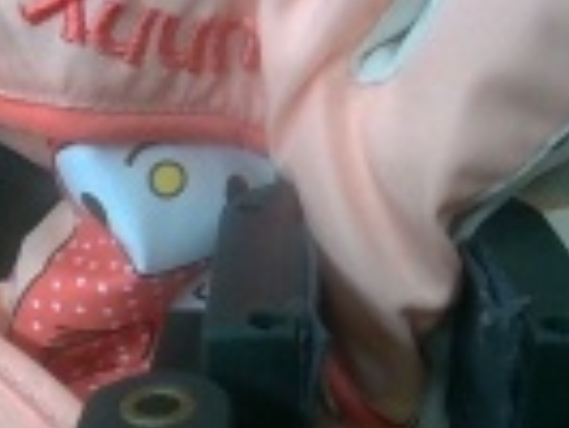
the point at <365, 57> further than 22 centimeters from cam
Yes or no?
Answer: no
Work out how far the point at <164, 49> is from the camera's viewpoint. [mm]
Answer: about 92 millimeters
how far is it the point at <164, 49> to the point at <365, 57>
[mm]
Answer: about 20 millimeters
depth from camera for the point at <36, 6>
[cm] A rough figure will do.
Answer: about 9 centimeters
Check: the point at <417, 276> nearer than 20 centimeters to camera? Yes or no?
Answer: yes
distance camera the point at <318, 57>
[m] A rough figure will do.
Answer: about 0.09 meters
